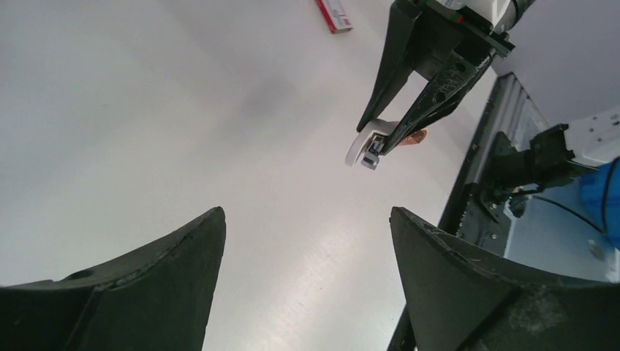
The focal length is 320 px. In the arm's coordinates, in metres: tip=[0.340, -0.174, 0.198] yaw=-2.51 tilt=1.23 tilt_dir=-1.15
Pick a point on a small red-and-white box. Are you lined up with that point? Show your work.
Small red-and-white box: pixel (338, 23)
Where the gripper would land if lowered straight down: (212, 245)
Gap right in the picture ≈ 0.151 m
Gap up in the picture ≈ 0.323 m
Picture right, in the arm's axes = (cos(yaw), sin(yaw)) = (cos(-2.51), sin(-2.51)) = (-0.807, -0.590)
Picture up, in the arm's axes = (-sin(yaw), cos(yaw)) = (0.590, -0.807)
Move = gap right × picture right + gap up × picture up = 0.151 × (-0.807, -0.590) + 0.323 × (0.590, -0.807) = (0.069, -0.350) m
New position = tip + move = (0.340, -0.174) + (0.069, -0.350) = (0.409, -0.524) m
Length of the move = √(0.069² + (-0.350)²) = 0.357 m
Lined up (within 0.02 m)? 0.357 ≥ 0.02, so no
